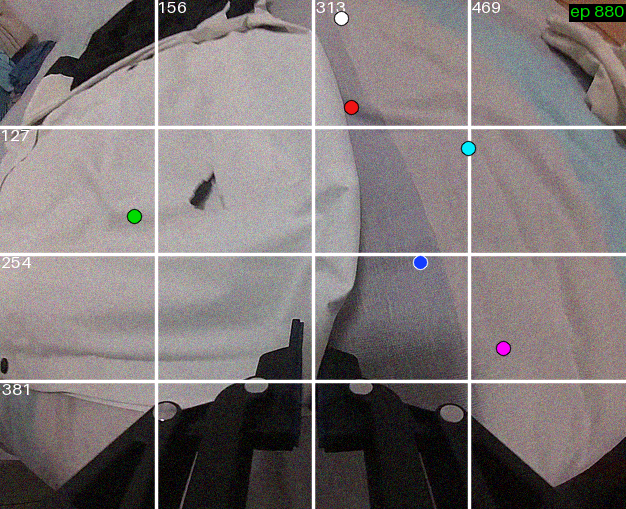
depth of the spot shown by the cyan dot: 6.2 inches.
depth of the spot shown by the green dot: 6.0 inches.
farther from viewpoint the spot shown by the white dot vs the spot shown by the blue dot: The spot shown by the white dot.
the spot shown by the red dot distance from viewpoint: 7.1 inches.
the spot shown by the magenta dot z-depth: 4.2 inches.
